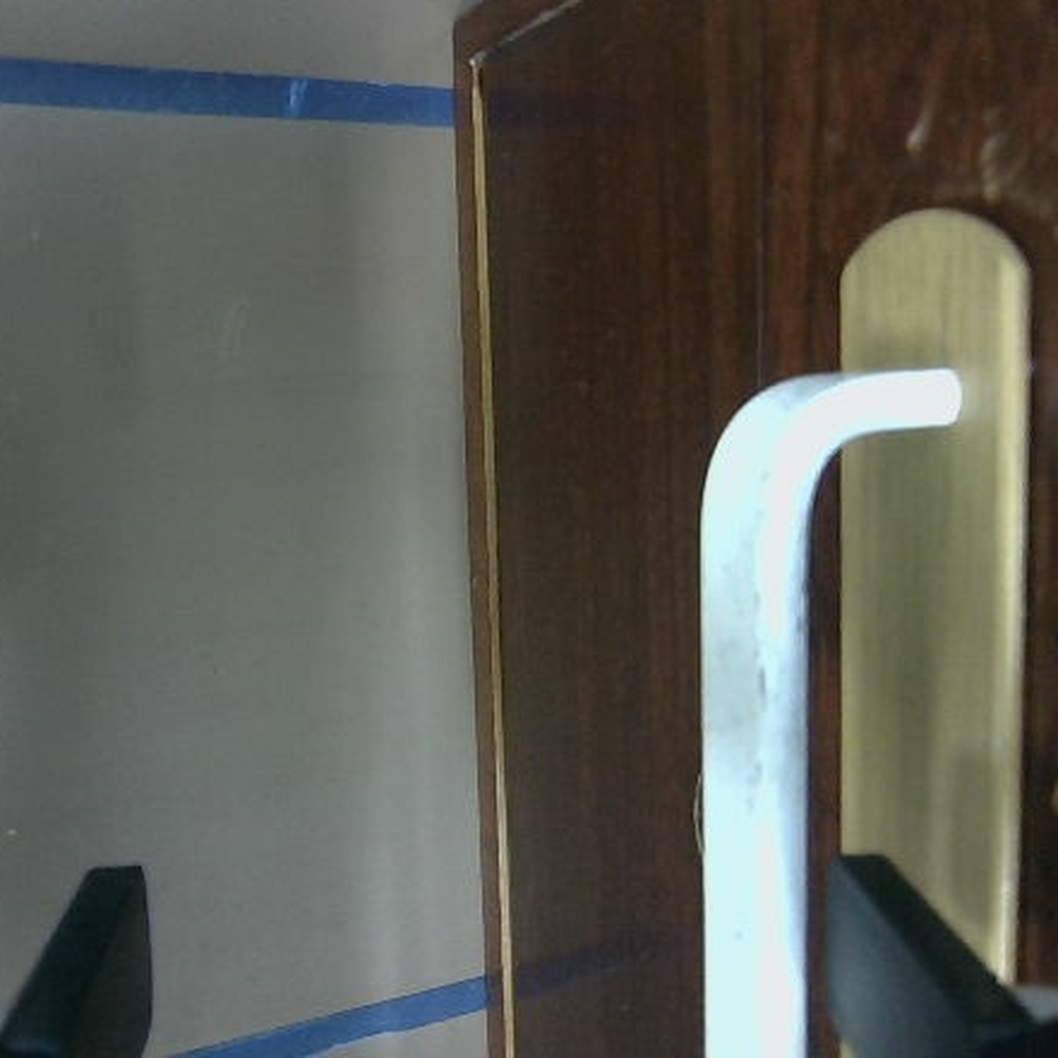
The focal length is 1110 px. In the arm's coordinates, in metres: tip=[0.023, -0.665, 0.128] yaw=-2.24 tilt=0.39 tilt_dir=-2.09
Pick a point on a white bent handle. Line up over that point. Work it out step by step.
White bent handle: at (778, 445)
Spot straight below the gripper: (254, 692)
Offset right in the picture ≈ 0.027 m
Offset up in the picture ≈ 0.063 m
Picture right, in the arm's axes = (cos(yaw), sin(yaw)) = (cos(-2.24), sin(-2.24)) = (-0.620, -0.784)
Picture up, in the arm's axes = (-sin(yaw), cos(yaw)) = (0.784, -0.620)
Move = offset right * picture right + offset up * picture up = 0.027 * (-0.620, -0.784) + 0.063 * (0.784, -0.620) = (0.033, -0.060) m
New position = tip + move = (0.023, -0.665) + (0.033, -0.060) = (0.056, -0.725) m
Length of the move = sqrt(0.033^2 + (-0.060)^2) = 0.068 m
Lined up before moving (within 0.02 m)? 0.068 >= 0.02, so no
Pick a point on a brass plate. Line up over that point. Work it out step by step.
Brass plate: at (932, 289)
Spot straight below the gripper: (254, 692)
Offset right in the picture ≈ 0.054 m
Offset up in the picture ≈ 0.083 m
Picture right, in the arm's axes = (cos(yaw), sin(yaw)) = (cos(-2.24), sin(-2.24)) = (-0.620, -0.784)
Picture up, in the arm's axes = (-sin(yaw), cos(yaw)) = (0.784, -0.620)
Move = offset right * picture right + offset up * picture up = 0.054 * (-0.620, -0.784) + 0.083 * (0.784, -0.620) = (0.032, -0.094) m
New position = tip + move = (0.023, -0.665) + (0.032, -0.094) = (0.055, -0.759) m
Length of the move = sqrt(0.032^2 + (-0.094)^2) = 0.099 m
Lined up before moving (within 0.02 m)? 0.099 >= 0.02, so no
